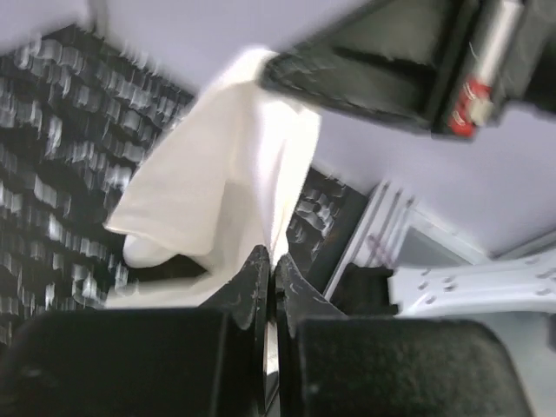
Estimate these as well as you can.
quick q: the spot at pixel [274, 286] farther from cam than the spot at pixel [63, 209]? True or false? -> False.
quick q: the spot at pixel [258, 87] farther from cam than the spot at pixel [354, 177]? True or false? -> False.
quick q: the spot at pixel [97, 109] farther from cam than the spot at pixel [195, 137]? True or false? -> True.
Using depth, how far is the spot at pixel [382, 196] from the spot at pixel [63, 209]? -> 57.7 centimeters.
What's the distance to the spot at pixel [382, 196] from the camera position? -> 70.1 centimeters.
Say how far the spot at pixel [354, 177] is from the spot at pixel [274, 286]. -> 64.3 centimeters.
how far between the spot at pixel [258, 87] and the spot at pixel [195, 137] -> 5.8 centimeters.
